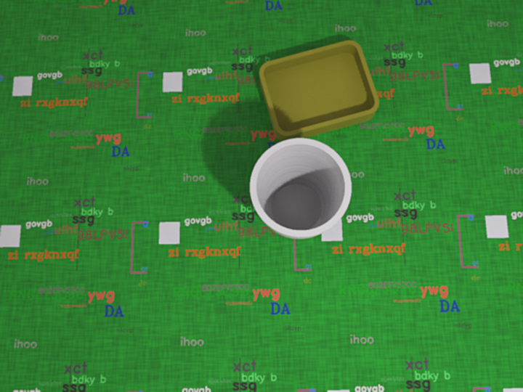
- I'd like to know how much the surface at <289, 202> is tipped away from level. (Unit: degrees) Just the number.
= 0
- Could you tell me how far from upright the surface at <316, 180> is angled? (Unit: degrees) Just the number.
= 8
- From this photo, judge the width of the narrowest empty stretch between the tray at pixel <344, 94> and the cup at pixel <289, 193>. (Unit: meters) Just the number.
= 0.037
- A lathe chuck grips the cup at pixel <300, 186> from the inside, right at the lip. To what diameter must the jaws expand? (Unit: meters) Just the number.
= 0.069
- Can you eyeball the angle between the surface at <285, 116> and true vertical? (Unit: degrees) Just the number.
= 90
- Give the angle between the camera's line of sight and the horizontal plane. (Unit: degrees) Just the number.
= 78
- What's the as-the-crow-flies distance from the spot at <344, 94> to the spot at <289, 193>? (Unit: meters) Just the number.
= 0.117
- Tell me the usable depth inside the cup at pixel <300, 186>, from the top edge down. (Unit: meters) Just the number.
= 0.093
